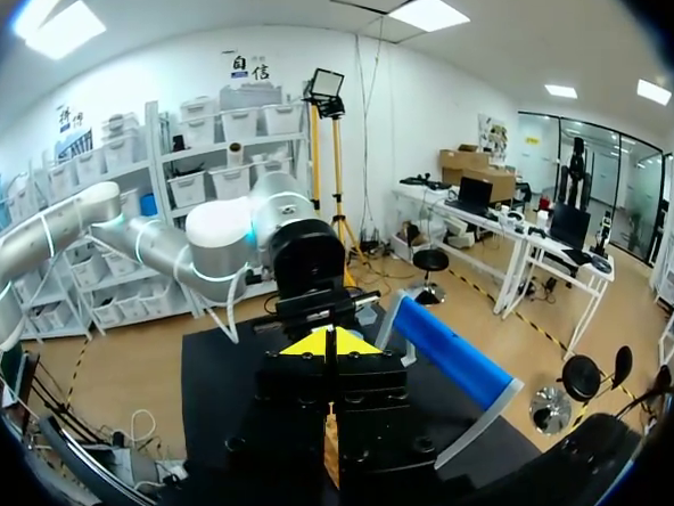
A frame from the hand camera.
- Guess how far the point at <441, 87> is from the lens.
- ~2.57 m
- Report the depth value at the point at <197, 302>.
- ~1.80 m
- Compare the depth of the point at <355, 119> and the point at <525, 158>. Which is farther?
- the point at <525, 158>
